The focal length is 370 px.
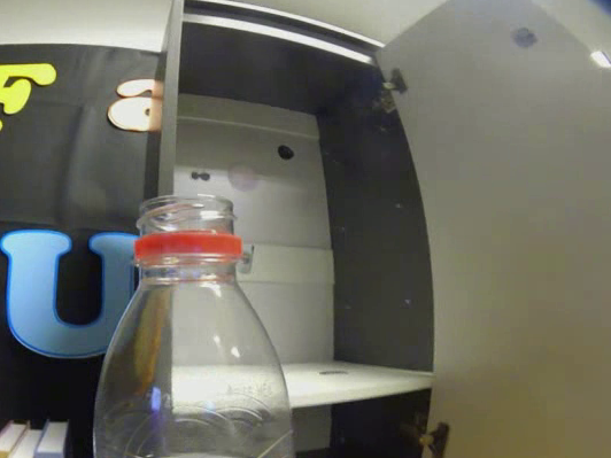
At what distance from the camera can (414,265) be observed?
20.80 inches

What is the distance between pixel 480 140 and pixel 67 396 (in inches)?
33.98

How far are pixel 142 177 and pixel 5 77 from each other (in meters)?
0.560

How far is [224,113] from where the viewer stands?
0.752m

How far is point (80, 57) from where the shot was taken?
0.849m

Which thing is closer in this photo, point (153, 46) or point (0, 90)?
point (0, 90)

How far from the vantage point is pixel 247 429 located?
0.078m

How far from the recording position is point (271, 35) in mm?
525

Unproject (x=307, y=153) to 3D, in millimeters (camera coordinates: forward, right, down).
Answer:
(811, 11, -192)

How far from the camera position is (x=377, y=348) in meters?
0.571

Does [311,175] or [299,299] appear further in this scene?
[311,175]

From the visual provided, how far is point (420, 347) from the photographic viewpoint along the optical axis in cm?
48.3

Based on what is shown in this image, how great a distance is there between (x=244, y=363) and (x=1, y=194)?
2.728 ft

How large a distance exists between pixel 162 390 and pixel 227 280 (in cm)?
3.8

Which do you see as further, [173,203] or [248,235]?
[248,235]

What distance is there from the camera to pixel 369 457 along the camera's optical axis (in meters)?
0.491

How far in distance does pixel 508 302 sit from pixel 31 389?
82.2 centimetres

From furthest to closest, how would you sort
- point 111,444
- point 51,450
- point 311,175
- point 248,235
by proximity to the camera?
1. point 311,175
2. point 248,235
3. point 51,450
4. point 111,444

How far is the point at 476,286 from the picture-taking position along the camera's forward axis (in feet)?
1.371

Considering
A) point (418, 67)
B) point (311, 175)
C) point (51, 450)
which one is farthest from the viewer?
point (311, 175)

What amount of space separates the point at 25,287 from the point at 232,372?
72.8 centimetres

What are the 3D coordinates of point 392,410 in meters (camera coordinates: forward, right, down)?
(0.487, 0.150, 0.295)

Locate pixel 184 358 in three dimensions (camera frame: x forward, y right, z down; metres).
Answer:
(0.081, -0.029, 0.036)
